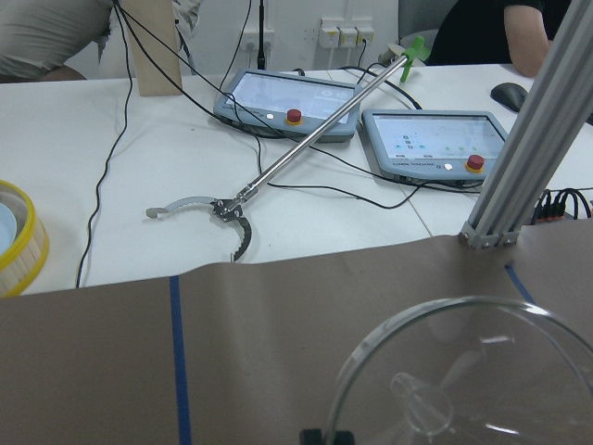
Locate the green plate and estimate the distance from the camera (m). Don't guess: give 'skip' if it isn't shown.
skip
Locate a grabber stick and estimate the distance from the camera (m). Don't guess: give 'skip' if it isn't shown.
[306, 139], 0.782 m
